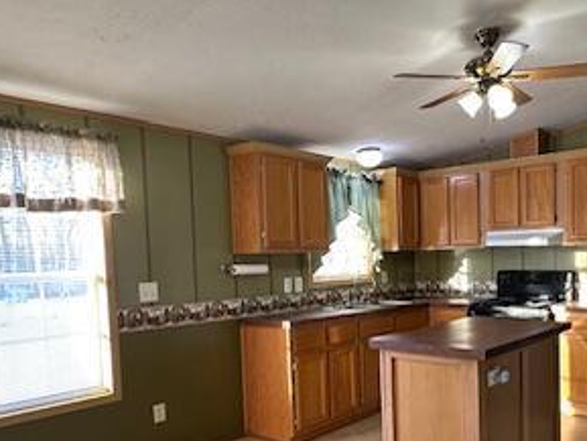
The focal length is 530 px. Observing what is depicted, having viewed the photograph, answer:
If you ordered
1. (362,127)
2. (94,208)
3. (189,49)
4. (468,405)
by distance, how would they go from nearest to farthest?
1. (468,405)
2. (189,49)
3. (94,208)
4. (362,127)

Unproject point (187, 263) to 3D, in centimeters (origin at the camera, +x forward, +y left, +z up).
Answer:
(409, 70, -34)

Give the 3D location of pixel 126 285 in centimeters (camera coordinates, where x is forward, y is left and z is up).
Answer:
(379, 102, -46)

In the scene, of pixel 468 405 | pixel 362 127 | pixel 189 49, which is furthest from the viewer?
pixel 362 127

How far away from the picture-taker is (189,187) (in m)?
4.17

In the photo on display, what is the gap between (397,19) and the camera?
258cm

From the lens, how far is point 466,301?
4.81 metres

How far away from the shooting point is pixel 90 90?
340 centimetres

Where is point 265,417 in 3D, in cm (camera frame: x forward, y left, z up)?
(407, 18, -153)

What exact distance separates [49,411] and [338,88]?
2582 mm

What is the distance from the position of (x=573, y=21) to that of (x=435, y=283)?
352 cm

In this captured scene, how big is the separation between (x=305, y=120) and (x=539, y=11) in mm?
1948

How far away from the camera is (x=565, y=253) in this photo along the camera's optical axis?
4.49 meters

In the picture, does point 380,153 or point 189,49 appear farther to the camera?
point 380,153

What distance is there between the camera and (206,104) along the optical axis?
145 inches

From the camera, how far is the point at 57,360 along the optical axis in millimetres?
3556

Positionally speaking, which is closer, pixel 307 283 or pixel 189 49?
pixel 189 49

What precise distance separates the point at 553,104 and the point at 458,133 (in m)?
0.91

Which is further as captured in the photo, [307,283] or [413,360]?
[307,283]

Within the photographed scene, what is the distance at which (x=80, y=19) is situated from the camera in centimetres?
259

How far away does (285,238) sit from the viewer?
4.33 meters

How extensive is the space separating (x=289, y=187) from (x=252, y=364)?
1421mm

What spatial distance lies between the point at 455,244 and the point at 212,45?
319cm
